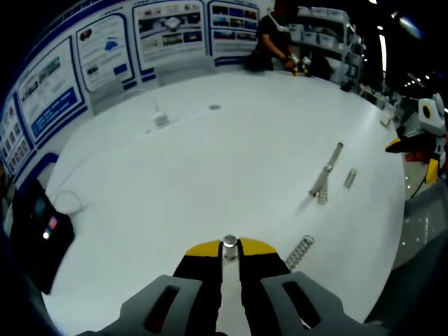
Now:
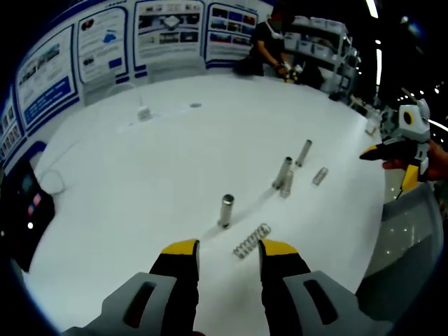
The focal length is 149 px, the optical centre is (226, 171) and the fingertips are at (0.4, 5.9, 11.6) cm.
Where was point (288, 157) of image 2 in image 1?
[327, 165]
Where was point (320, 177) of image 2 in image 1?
[350, 179]
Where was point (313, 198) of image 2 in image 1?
[346, 202]
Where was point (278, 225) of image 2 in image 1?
[317, 233]
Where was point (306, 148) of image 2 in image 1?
[338, 151]
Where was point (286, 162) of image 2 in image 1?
[325, 170]
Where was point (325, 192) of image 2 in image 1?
[356, 195]
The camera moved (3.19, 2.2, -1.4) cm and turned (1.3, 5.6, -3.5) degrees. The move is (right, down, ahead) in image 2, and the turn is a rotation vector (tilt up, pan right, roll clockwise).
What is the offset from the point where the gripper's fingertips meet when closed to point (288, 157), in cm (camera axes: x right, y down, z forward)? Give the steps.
Match in image 1: (327, 165)
Lens distortion: too large to triangulate
Estimated depth ~ 19.3 cm
Right of the camera ~ 8.6 cm
Down from the camera ~ -1.9 cm
Offset = (right, down, depth) - fingertips = (8.6, -1.9, 19.3) - (0.4, 5.9, 11.6) = (8.2, -7.8, 7.7) cm
Between the fingers? no
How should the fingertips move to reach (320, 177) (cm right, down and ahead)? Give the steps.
Match in image 1: (350, 179)
Lens distortion: too large to triangulate
Estimated depth ~ 24.1 cm
Right of the camera ~ 17.7 cm
Down from the camera ~ 1.1 cm
Offset = (right, down, depth) - fingertips = (17.7, 1.1, 24.1) - (0.4, 5.9, 11.6) = (17.3, -4.8, 12.5) cm
Between the fingers? no
